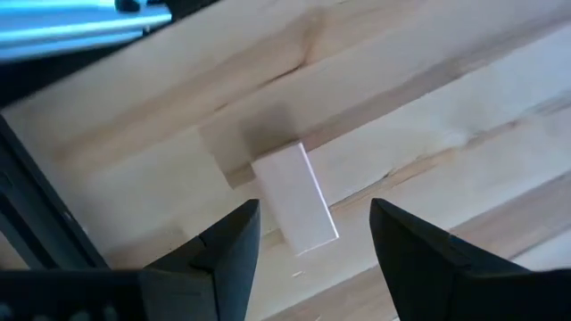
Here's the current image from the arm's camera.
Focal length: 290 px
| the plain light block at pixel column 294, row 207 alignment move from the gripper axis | left by 1 cm / down by 3 cm |
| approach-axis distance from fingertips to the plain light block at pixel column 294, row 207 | 5 cm |
